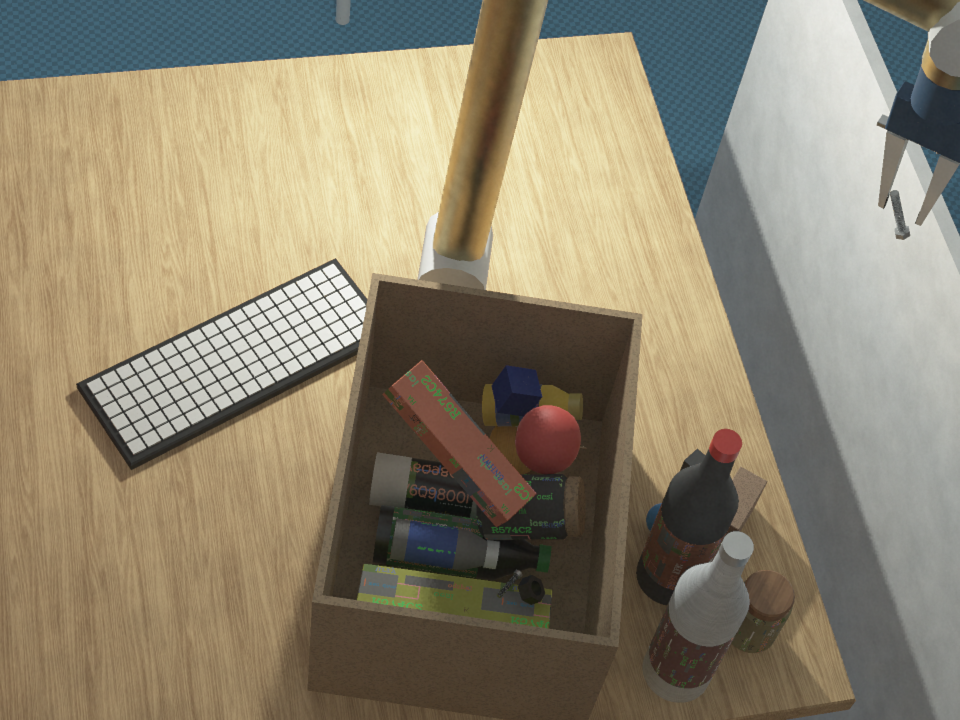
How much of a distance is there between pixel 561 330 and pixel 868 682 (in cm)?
79.5

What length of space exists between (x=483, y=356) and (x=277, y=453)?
265 millimetres

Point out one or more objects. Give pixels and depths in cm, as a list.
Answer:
- block (516,391): 189.6 cm
- bottle (699,623): 173.5 cm

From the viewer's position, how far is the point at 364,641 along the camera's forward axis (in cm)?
173.4

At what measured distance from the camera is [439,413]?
179.4 cm

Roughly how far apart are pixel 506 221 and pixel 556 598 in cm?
53.6

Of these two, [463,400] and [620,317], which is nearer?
[620,317]

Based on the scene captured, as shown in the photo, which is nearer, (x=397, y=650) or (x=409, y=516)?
(x=397, y=650)

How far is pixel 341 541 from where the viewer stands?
6.374 feet

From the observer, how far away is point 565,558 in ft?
6.465

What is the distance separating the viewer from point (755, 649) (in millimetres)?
1918

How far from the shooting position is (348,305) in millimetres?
2118

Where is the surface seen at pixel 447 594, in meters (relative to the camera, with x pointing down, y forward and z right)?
(0.247, 1.824, -0.034)

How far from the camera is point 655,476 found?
2.046 meters

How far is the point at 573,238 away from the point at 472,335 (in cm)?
32.8

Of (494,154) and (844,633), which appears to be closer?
(494,154)

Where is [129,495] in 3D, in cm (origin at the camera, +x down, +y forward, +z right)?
(15.4, 196.0, -39.7)

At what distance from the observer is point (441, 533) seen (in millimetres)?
1857
